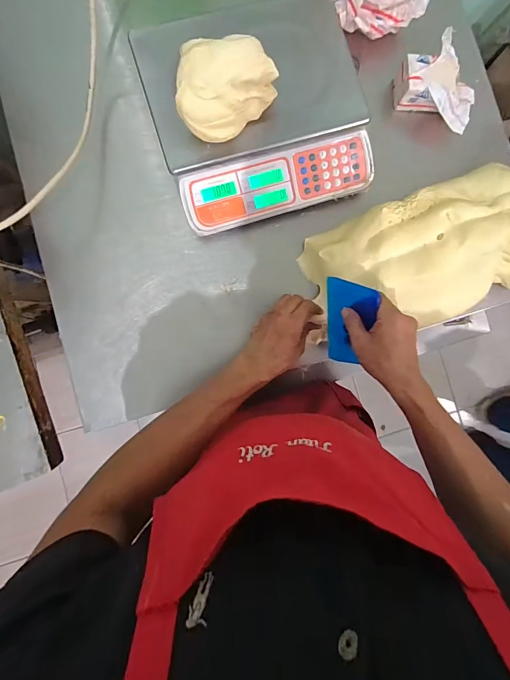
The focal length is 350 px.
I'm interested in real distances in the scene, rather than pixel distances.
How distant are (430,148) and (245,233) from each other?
420 millimetres

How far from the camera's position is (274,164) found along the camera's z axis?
0.51 metres

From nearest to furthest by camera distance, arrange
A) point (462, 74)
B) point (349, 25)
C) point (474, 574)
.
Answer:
1. point (474, 574)
2. point (349, 25)
3. point (462, 74)

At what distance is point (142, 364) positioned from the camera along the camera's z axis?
62.3cm

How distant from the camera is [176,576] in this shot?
0.24 metres

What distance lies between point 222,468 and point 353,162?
48.9cm

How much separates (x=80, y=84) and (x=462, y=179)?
2.317ft

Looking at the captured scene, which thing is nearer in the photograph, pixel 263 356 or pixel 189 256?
pixel 263 356

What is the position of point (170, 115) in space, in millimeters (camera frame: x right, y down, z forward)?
(-127, -341, 481)

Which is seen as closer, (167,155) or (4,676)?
(4,676)

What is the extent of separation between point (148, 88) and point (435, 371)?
4.884 feet

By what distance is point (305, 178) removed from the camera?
0.53 m

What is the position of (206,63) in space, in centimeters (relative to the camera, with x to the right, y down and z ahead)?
(-6.2, -35.5, 39.3)

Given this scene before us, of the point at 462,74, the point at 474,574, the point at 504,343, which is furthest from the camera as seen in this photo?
the point at 504,343

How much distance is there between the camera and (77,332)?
24.31 inches

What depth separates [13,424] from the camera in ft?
2.29

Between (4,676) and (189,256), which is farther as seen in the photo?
(189,256)

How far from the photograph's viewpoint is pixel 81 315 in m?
0.62

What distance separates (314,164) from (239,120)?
0.14 metres

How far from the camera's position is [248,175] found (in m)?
0.52

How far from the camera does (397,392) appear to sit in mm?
441

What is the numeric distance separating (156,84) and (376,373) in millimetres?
527

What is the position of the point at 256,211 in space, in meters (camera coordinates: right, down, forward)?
(0.004, -0.224, 0.559)
